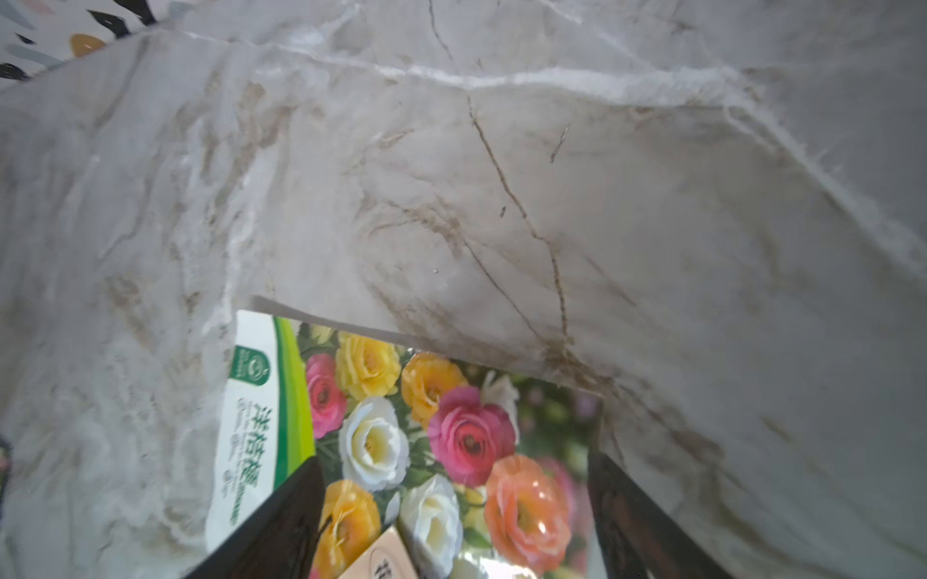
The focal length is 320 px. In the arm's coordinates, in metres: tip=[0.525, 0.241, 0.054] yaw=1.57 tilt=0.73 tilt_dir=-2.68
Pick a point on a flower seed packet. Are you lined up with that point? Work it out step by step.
Flower seed packet: pixel (452, 445)
Going straight down, the gripper lands at: (486, 447)
Offset right in the image ≈ -0.014 m
Offset up in the image ≈ -0.001 m
Image right, in the arm's axes = (cos(yaw), sin(yaw)) = (cos(1.57), sin(1.57)) = (0.001, 1.000)
Image up, in the arm's axes = (-sin(yaw), cos(yaw)) = (-1.000, 0.001)
Move = offset right × image right + offset up × image up = -0.014 × (0.001, 1.000) + (-0.001) × (-1.000, 0.001) = (0.001, -0.014) m
Goal = tip + move = (0.525, 0.241) + (0.001, -0.014) = (0.526, 0.227) m
Length of the move = √(0.001² + (-0.014)²) = 0.014 m
Lined up (within 0.02 m)? 0.014 < 0.02, so yes
